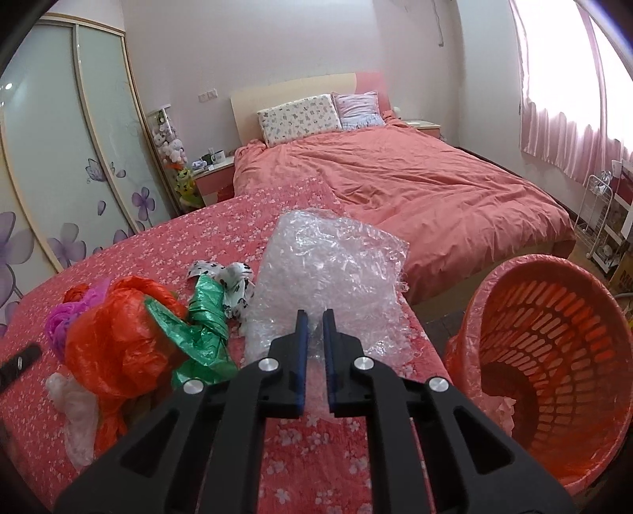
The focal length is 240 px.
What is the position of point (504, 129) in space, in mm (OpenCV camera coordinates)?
(1994, -1362, 1706)

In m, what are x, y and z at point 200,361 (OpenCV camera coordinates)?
(-0.072, 0.065, 0.131)

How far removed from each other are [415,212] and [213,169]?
170.7 centimetres

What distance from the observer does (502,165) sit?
194.2 centimetres

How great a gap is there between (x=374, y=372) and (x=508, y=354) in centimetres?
38.8

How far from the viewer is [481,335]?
0.850 feet

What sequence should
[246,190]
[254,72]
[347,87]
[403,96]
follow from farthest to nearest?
[403,96], [347,87], [254,72], [246,190]

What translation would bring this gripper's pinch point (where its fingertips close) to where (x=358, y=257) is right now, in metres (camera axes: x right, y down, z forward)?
(0.024, -0.037, 0.013)

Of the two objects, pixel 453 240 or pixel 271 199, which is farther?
pixel 453 240

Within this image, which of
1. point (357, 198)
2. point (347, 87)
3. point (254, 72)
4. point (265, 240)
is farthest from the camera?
point (347, 87)

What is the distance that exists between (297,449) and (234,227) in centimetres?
30.2

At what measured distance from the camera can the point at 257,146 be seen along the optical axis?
1.806m

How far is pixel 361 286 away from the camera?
13.2cm

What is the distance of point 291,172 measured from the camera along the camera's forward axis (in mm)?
1253

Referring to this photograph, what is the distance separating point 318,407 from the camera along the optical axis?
0.114m

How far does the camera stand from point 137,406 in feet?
0.440

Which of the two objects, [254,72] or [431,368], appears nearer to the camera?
[431,368]

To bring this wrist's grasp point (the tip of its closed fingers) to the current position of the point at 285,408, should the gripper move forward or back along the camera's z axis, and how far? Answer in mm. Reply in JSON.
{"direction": "back", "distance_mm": 67}

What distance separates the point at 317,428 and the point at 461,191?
987 mm

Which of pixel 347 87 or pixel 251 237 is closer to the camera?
pixel 251 237

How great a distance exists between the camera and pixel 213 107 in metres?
1.800

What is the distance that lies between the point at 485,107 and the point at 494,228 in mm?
2418

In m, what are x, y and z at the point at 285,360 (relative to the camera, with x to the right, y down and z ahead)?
(-0.011, 0.036, 0.081)

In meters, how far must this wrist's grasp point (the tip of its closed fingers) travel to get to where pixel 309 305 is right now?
0.015

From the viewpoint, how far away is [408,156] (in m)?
1.229

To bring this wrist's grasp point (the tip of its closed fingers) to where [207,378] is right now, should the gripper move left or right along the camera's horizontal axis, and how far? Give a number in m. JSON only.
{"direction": "left", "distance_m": 0.070}

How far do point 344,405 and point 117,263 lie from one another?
1.573ft
